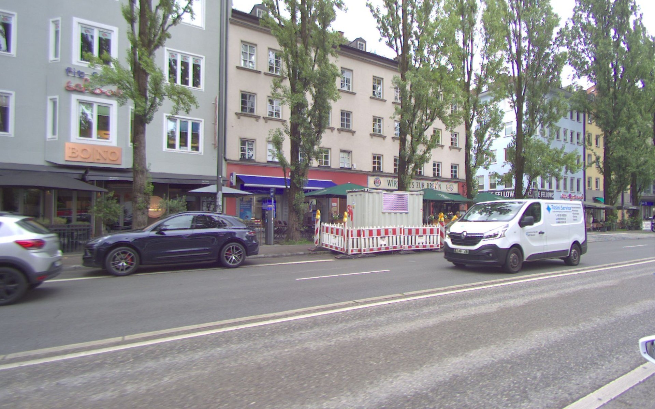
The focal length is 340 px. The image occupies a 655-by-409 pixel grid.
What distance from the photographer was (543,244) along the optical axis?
9464mm

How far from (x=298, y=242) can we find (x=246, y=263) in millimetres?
5659

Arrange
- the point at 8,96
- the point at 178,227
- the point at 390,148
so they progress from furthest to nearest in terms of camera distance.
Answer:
the point at 390,148 > the point at 8,96 > the point at 178,227

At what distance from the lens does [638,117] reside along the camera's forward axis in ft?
123

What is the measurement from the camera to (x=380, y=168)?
2787cm

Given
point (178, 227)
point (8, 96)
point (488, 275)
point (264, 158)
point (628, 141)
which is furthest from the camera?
point (628, 141)

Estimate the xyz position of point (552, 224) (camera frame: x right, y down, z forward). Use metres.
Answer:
(6.46, 0.50, 9.74)

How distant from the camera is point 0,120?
19555mm

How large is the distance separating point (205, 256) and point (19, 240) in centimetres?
427

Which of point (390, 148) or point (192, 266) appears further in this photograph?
point (390, 148)

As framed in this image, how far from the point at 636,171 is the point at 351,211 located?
35.3m

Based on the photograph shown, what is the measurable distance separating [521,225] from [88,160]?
19406mm

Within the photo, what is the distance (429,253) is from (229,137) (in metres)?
14.6

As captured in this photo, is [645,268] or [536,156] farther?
[536,156]

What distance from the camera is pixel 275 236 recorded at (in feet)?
59.8

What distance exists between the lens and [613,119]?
34214 millimetres

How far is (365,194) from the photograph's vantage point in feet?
43.5

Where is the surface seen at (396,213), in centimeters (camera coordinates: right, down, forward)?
(281, 27, 1409)

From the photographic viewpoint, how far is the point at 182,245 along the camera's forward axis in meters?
9.33

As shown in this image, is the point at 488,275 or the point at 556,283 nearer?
the point at 556,283

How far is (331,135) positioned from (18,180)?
1813 cm

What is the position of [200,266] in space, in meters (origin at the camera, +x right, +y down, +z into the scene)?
(-3.78, 1.66, 9.78)

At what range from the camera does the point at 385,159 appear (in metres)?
28.0
